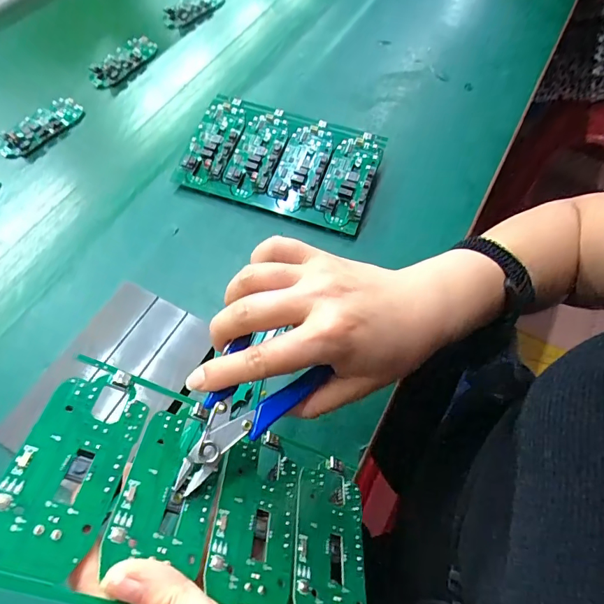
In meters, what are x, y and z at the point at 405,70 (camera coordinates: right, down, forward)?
(0.123, -0.276, 0.508)

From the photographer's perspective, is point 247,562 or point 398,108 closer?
point 247,562

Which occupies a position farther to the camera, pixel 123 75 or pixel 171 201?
pixel 123 75

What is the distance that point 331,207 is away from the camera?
1.314 feet

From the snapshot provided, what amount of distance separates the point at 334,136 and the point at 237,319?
0.283m

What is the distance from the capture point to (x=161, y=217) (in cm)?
40.6

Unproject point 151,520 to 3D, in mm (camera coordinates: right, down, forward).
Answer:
(-71, 103, 201)

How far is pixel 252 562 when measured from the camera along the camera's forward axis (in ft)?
0.697

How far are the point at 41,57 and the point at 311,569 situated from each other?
808mm

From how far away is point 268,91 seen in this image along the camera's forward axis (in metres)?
0.519

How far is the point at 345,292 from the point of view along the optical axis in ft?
0.738

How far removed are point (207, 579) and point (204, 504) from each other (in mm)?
33

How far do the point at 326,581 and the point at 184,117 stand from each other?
0.465 meters

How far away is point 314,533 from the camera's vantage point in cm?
24.2

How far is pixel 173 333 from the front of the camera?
1.126ft

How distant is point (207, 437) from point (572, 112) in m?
1.023

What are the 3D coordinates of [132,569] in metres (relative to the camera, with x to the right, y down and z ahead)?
(-0.068, 0.107, 0.171)

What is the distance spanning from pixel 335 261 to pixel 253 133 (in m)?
0.249

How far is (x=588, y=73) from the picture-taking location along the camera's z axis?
847 millimetres

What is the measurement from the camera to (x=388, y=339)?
22.3cm

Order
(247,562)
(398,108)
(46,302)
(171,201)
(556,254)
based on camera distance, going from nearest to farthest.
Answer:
(247,562), (556,254), (46,302), (171,201), (398,108)

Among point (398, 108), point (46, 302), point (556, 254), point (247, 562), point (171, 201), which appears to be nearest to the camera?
point (247, 562)

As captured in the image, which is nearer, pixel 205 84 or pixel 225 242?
pixel 225 242
